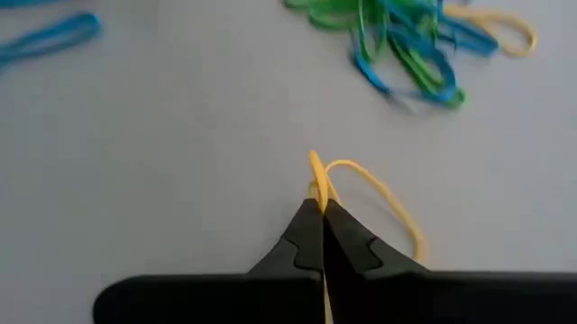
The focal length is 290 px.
The z-distance from the camera to the spot at (360, 213) is 15 cm.
The segment joining the spot at (25, 76) and the spot at (123, 253) has a length of 12 cm.
The depth at the spot at (399, 89) is 17 cm.
From the viewpoint of this photo, the spot at (414, 238) is 14 cm away.
From where the picture was taken, the spot at (518, 296) is about 3 cm away.
The estimated distance from the spot at (518, 296) to the spot at (399, 89) is 16 cm.
